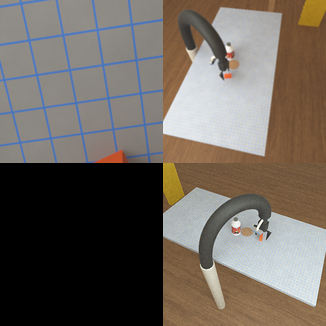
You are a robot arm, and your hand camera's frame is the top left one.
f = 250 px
[request] Let me check the distance from the surface at (x=109, y=34) to the surface at (x=97, y=27). Use centimetres. Answer in JSON.
[reply] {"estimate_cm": 0.8}
[request] how far is the surface at (x=77, y=49) from the surface at (x=92, y=148) in real life
Use centimetres. Answer in JSON.
[reply] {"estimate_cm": 6.0}
[request] camera to the surface at (x=77, y=49) distance pls
Use centimetres. Answer in JSON.
[reply] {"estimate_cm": 14.7}
[request] depth from camera for the surface at (x=109, y=34)
Use centimetres. Answer in JSON.
[reply] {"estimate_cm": 14.4}
[request] Camera-to-surface at (x=15, y=150) range? Use centimetres. Answer in JSON.
[reply] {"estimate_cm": 15.8}
[request] The surface at (x=92, y=148) is how far from the camera? Use centimetres. Answer in JSON.
[reply] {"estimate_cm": 15.1}
[request] How far does the surface at (x=97, y=27) lie from the point of view of this shot? Use centimetres. Answer in JSON.
[reply] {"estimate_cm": 14.5}
